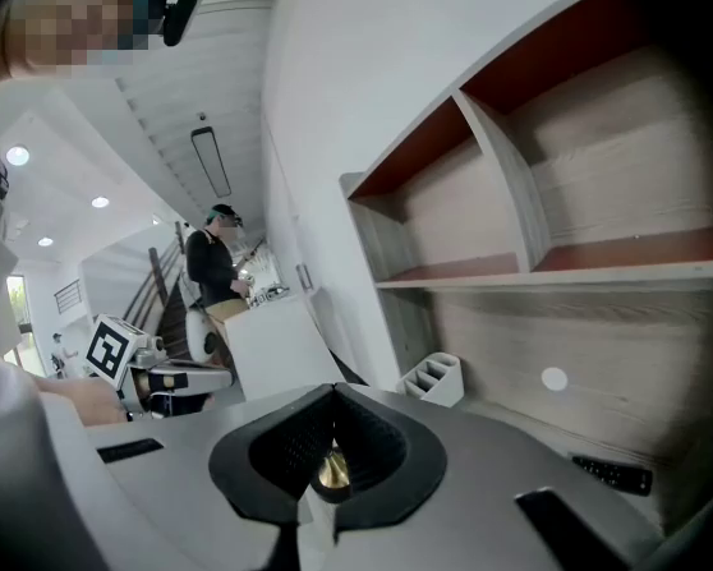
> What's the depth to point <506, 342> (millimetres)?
325 mm
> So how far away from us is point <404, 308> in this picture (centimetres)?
48.2 cm
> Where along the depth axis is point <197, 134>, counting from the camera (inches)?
40.8 in
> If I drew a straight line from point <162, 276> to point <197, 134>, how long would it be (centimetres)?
406.4 cm
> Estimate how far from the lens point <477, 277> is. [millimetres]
220 mm
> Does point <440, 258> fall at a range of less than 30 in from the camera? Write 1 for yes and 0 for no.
1
